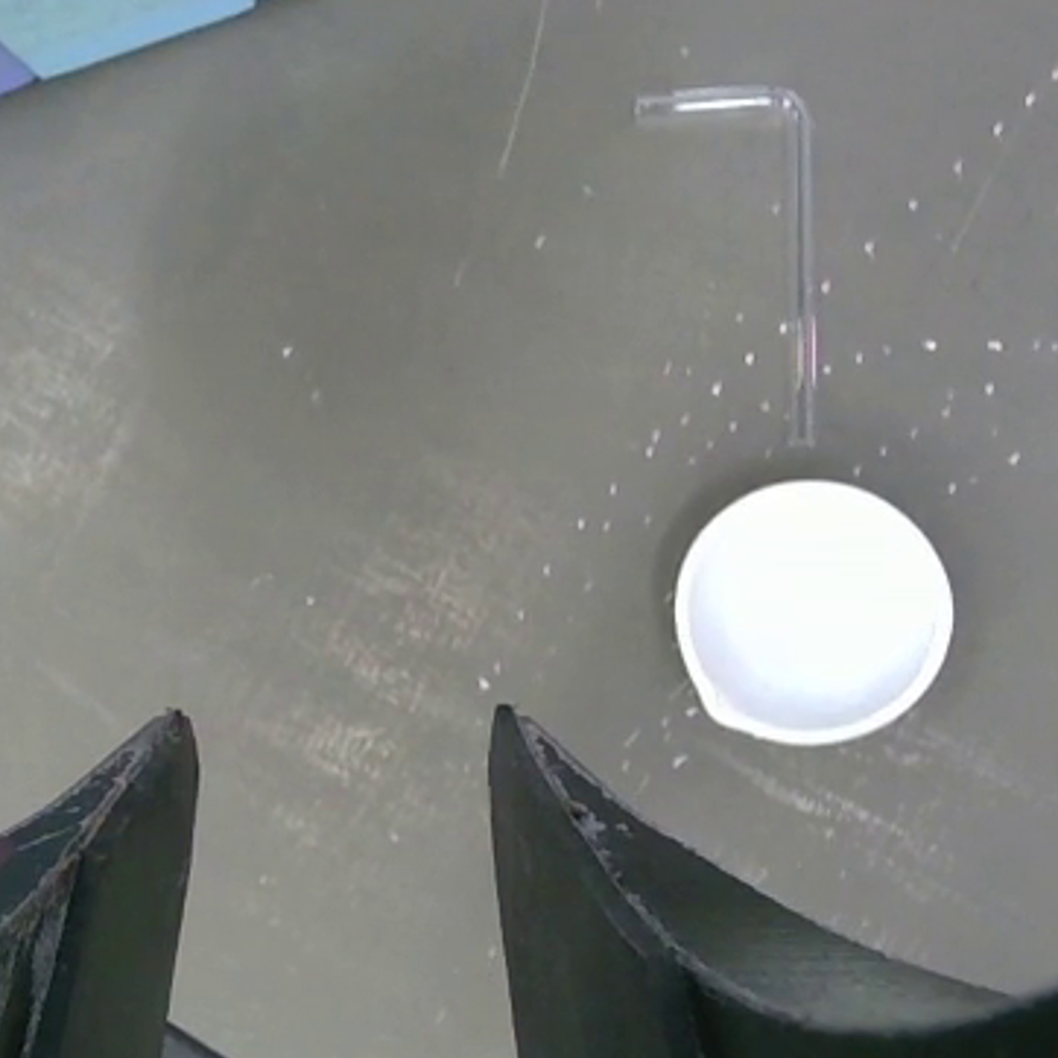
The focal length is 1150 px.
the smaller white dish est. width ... 6.5 centimetres
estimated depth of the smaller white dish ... 29.1 centimetres
